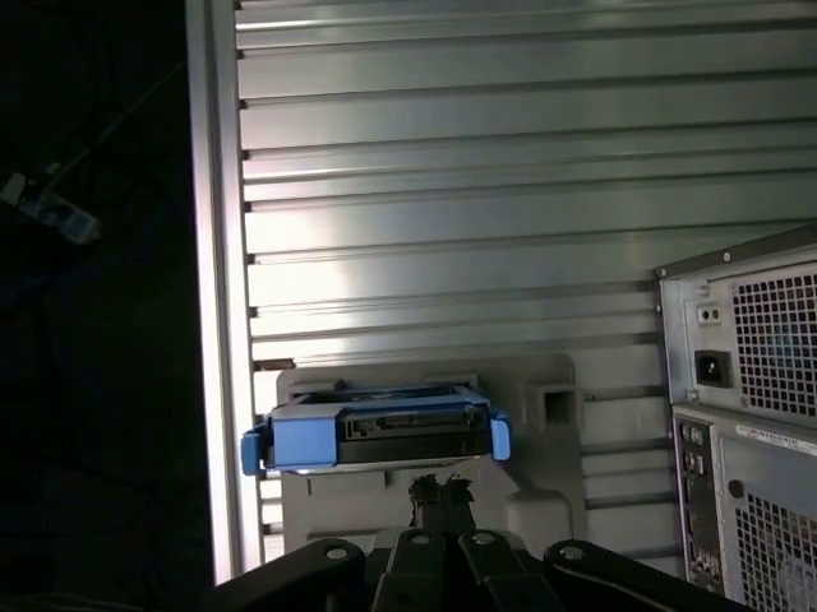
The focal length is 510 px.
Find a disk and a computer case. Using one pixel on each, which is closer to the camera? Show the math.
Disk: pixel (375, 432), depth: about 21.7 cm
Computer case: pixel (755, 421), depth: about 28.7 cm
Comparison: 21.7 < 28.7
Closer to the camera: disk
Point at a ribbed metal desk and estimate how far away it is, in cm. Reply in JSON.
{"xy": [448, 193], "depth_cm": 38.2}
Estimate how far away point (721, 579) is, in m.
0.32
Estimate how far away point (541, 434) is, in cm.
36.7
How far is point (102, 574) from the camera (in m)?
1.17
